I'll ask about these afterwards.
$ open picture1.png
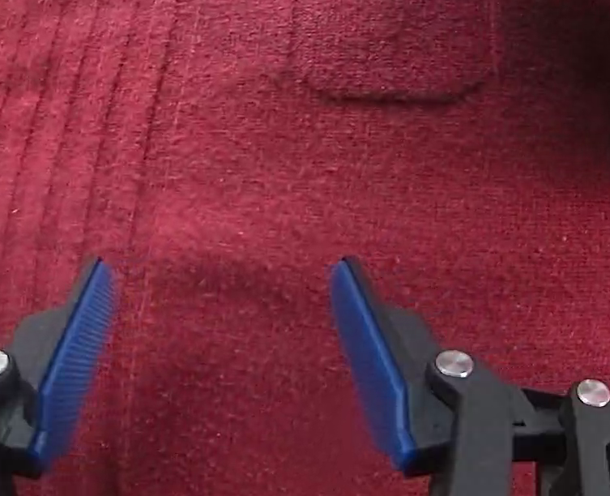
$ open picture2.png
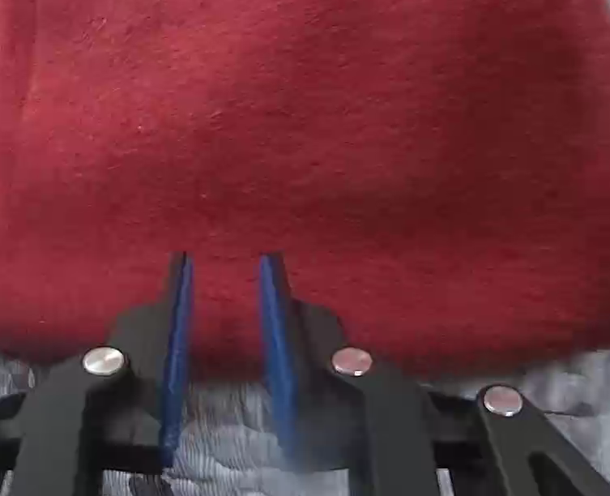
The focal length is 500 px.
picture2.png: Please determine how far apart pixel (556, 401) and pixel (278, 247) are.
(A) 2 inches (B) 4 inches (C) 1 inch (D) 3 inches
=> B
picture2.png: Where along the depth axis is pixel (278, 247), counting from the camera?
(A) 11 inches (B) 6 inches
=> B
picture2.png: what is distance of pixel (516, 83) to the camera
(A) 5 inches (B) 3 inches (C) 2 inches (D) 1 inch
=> A
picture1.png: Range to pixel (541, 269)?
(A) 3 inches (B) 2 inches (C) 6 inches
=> C
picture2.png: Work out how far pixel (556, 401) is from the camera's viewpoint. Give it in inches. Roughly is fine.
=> 6 inches
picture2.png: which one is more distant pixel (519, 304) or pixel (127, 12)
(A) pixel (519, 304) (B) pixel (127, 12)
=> B
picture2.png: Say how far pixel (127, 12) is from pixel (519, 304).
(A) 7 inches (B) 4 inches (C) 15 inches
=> A
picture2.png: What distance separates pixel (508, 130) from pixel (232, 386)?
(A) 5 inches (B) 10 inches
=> A
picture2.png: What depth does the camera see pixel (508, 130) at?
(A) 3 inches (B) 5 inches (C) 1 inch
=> B
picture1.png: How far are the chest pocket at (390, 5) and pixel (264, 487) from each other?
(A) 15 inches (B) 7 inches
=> B
